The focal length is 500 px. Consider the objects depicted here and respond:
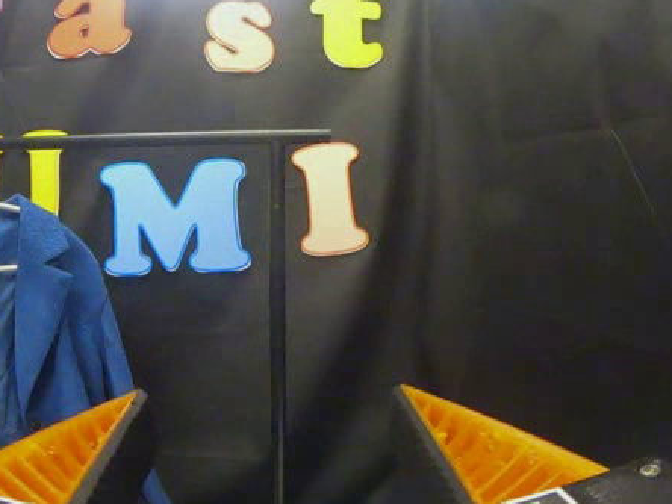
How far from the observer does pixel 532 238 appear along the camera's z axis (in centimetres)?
86.7

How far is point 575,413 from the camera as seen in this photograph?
716mm

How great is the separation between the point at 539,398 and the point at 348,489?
705 millimetres

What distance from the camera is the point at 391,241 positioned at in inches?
46.52

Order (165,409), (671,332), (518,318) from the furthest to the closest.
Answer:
(165,409) → (518,318) → (671,332)

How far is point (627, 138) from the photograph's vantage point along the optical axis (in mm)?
638

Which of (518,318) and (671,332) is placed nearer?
(671,332)

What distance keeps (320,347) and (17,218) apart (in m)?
0.79

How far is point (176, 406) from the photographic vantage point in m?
1.09

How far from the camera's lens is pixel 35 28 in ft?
3.08

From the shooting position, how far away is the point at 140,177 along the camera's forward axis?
1051 mm

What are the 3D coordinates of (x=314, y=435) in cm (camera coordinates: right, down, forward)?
(-4.2, 54.2, 117.8)

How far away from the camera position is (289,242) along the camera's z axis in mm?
1140

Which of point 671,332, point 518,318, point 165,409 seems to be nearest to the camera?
point 671,332

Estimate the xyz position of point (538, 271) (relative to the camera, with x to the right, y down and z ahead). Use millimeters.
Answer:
(375, 52, 846)

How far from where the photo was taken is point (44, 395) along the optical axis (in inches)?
21.62

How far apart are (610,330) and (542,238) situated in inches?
9.70

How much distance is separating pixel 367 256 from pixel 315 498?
0.80 metres

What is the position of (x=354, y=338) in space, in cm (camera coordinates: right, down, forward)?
(5.0, 24.2, 117.6)

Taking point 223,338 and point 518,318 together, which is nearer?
point 518,318

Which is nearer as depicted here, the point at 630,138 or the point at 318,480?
the point at 630,138

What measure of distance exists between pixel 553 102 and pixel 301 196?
0.62m

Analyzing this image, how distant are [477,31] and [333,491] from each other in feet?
4.63
